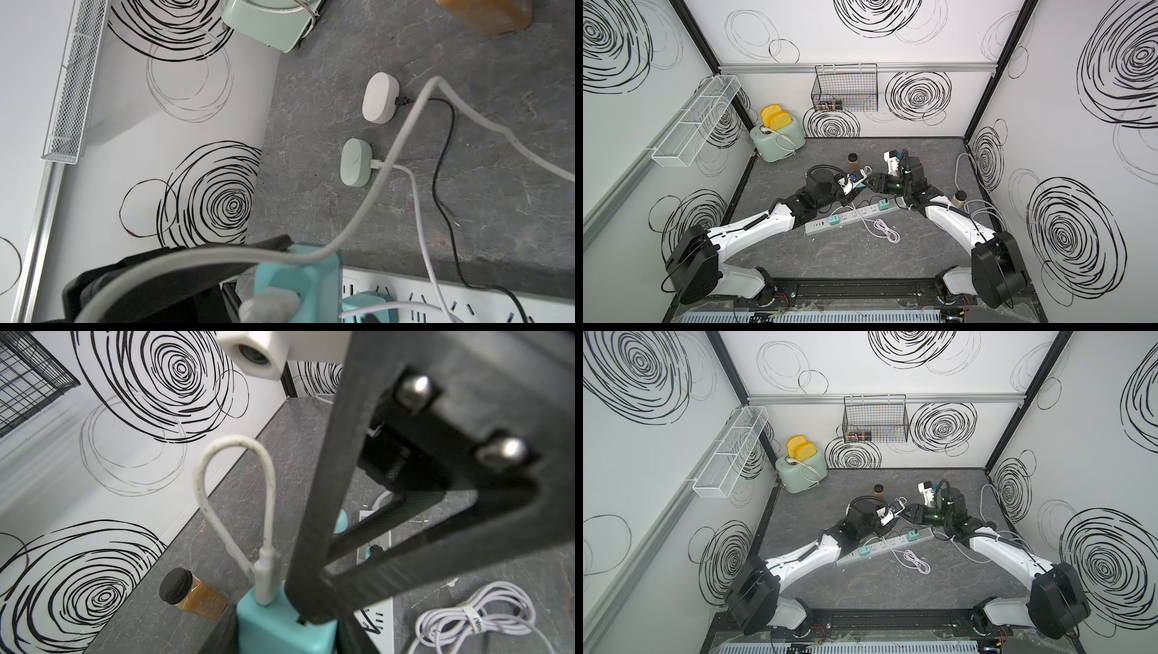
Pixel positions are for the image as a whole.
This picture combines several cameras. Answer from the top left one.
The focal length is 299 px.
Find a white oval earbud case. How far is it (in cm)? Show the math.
Pixel: (380, 99)
Endpoints: (364, 94), (396, 101)
Apparent size = √((396 - 364)² + (101 - 94)²) = 33 px
True size ≈ 4.6 cm
Depth = focal length × true size / apparent size = 299 × 4.6 / 33 = 41.7 cm
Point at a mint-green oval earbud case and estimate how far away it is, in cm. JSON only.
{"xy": [356, 162], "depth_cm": 39.7}
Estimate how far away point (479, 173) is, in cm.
28.4
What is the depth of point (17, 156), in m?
0.553
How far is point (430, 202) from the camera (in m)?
0.316
